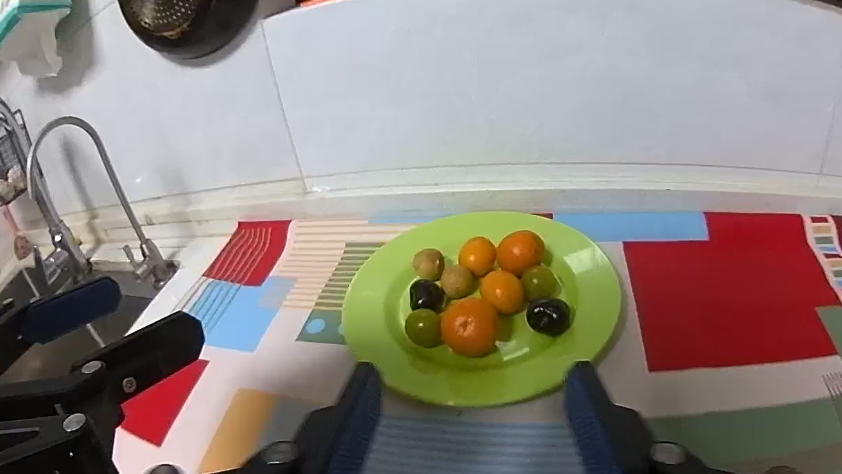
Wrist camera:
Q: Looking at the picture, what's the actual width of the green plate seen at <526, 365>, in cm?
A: 21.6 centimetres
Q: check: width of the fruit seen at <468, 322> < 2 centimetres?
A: No
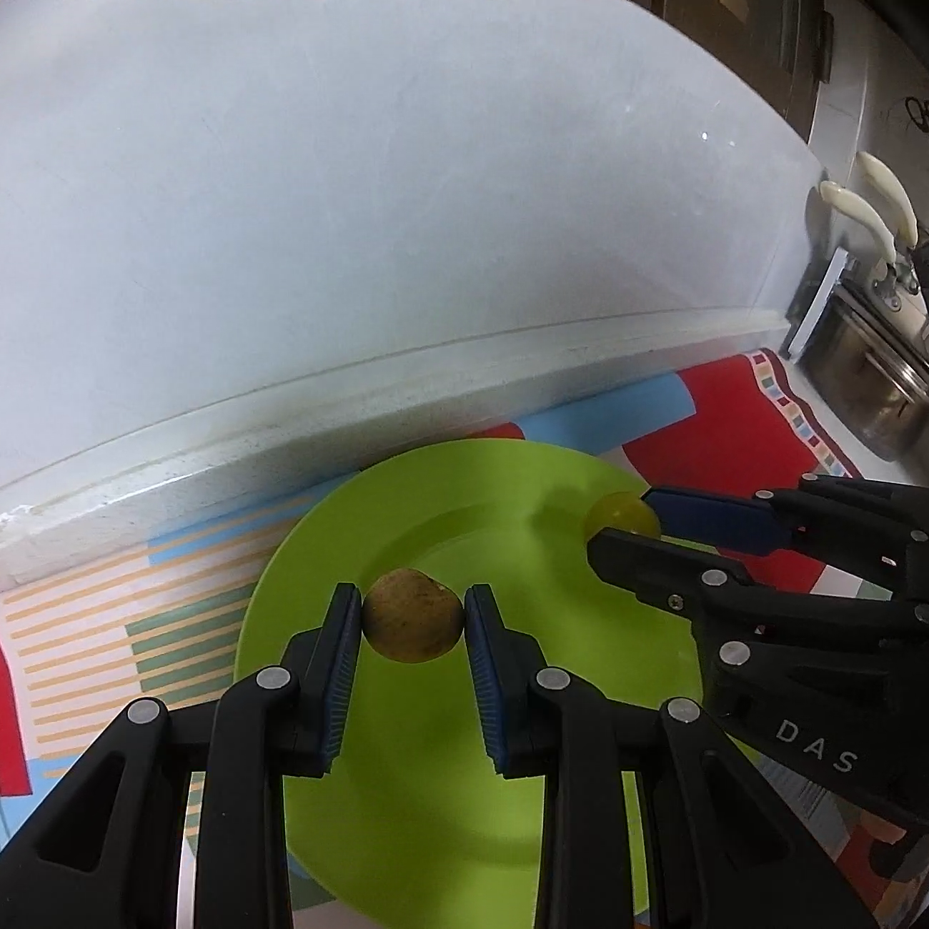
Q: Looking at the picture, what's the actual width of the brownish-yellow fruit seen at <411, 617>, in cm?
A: 2.7 centimetres
